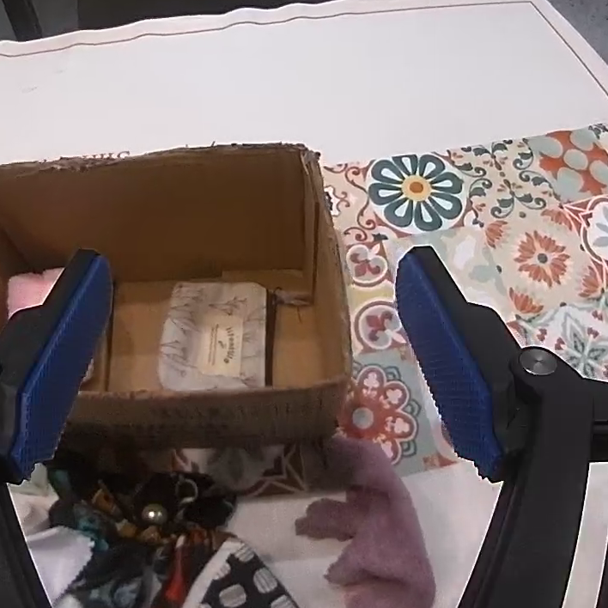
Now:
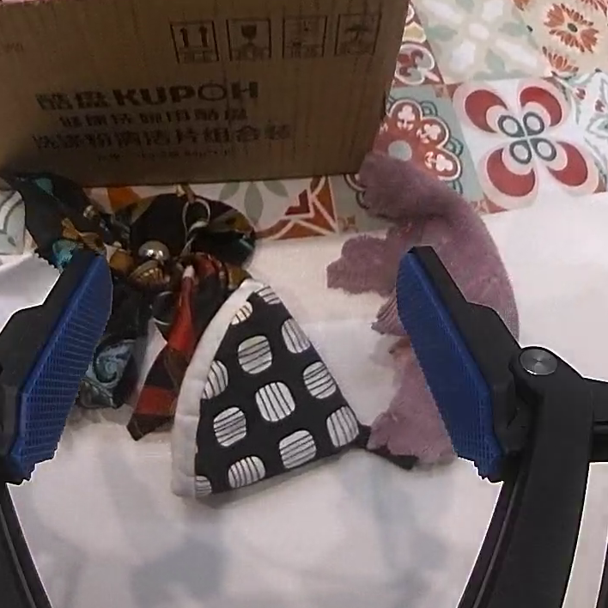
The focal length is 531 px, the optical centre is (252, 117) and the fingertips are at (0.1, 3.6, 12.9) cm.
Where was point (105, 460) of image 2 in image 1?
out of view
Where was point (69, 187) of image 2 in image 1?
[83, 474]
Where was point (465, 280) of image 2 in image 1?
[390, 559]
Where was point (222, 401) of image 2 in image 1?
out of view
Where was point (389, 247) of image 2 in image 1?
[344, 512]
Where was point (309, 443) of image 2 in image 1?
out of view
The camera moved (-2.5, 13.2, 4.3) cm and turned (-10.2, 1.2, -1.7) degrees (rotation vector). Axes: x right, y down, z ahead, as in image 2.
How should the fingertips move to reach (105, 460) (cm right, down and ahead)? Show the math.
In image 1: out of view, so can't triangulate
Estimated depth ≈ 21.8 cm
Right of the camera ≈ -7.4 cm
Down from the camera ≈ 17.2 cm
Offset = (right, down, depth) - fingertips = (-7.4, 17.2, 21.8) - (0.1, 3.6, 12.9) = (-7.5, 13.6, 8.9) cm
Would closing now pinch that exact spot? no
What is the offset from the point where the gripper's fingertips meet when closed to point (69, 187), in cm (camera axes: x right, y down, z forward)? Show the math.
In image 1: (83, 474)
Lens distortion: too large to triangulate
Estimated depth ≈ 25.0 cm
Right of the camera ≈ -9.0 cm
Down from the camera ≈ 3.5 cm
Offset = (right, down, depth) - fingertips = (-9.0, 3.5, 25.0) - (0.1, 3.6, 12.9) = (-9.1, -0.1, 12.1) cm
Would closing now pinch that exact spot? no
